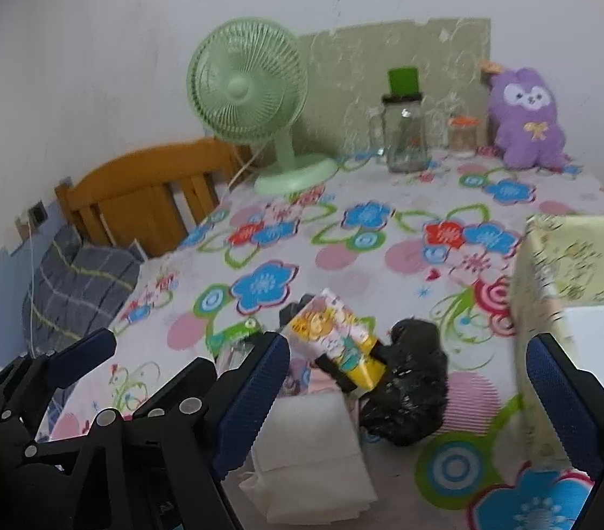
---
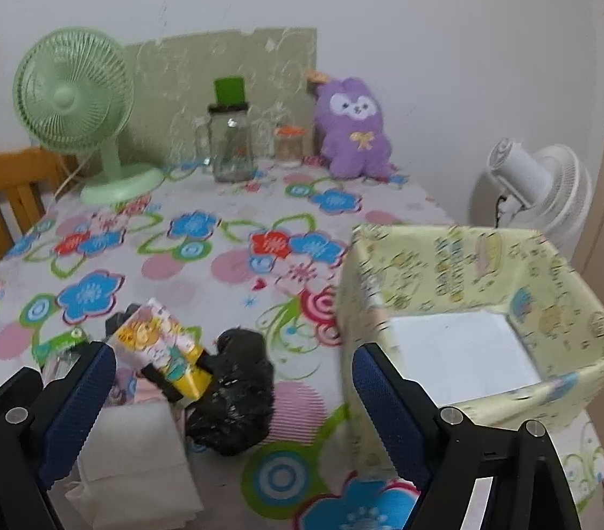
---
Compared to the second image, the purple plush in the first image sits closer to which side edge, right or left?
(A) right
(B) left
A
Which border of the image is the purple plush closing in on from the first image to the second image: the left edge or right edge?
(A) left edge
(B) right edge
A
